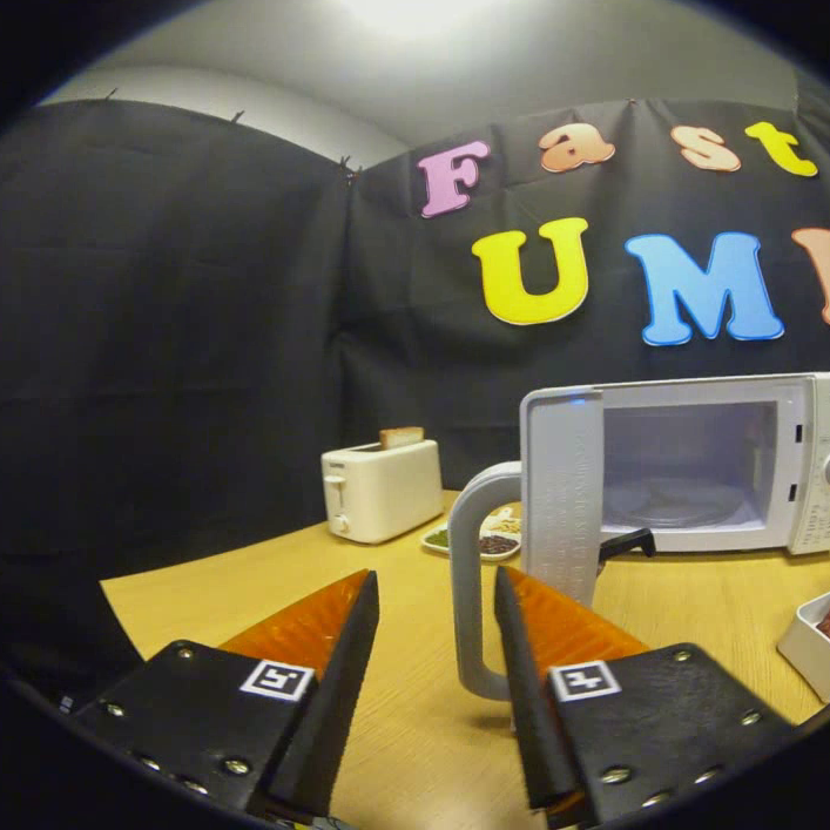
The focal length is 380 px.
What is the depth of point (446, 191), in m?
0.968
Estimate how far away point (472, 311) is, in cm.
92.3
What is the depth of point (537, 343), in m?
0.845
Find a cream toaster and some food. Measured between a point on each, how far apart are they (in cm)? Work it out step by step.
Cream toaster: at (384, 493), depth ≈ 54.6 cm
Food: at (395, 438), depth ≈ 61.0 cm
Offset across the image ≈ 9.0 cm
Depth offset = 61.0 - 54.6 = 6.4 cm
Straight-line distance = sqrt(offset across the image^2 + depth offset^2) = sqrt(9.0^2 + 6.4^2) = 11.0 cm
